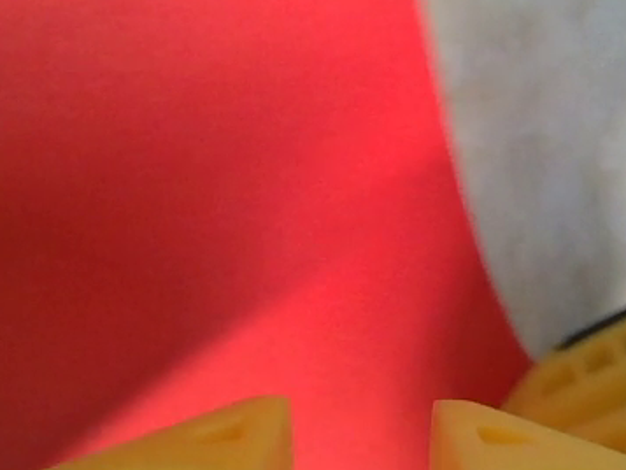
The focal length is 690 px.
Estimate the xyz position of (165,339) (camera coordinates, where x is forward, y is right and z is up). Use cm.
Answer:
(11.6, -2.4, -1.7)

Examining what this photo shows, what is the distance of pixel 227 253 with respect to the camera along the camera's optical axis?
0.12 meters

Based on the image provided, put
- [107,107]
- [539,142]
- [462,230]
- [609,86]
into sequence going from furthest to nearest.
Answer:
1. [609,86]
2. [539,142]
3. [462,230]
4. [107,107]

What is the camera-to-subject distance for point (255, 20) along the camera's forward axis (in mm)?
123

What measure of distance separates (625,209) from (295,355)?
14.1 cm

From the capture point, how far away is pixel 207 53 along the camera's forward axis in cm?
11.7

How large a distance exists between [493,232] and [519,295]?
21 millimetres

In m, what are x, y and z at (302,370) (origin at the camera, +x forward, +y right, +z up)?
(0.135, -0.002, -0.026)

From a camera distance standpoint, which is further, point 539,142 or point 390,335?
point 539,142

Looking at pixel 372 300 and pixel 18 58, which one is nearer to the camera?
pixel 18 58

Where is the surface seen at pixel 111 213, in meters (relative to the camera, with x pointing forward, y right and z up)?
(0.109, -0.031, 0.004)

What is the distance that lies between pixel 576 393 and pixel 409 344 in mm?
36

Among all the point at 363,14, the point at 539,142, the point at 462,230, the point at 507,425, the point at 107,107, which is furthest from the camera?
the point at 539,142

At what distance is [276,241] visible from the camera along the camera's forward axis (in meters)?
0.13

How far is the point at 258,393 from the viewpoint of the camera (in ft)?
0.42

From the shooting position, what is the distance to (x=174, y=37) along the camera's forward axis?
113 millimetres

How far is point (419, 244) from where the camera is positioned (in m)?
0.15

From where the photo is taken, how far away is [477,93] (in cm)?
16.7

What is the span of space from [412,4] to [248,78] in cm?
5.0

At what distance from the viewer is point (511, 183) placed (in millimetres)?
178

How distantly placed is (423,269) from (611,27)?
11.5 cm

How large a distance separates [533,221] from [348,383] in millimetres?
76

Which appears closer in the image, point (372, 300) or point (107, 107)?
point (107, 107)
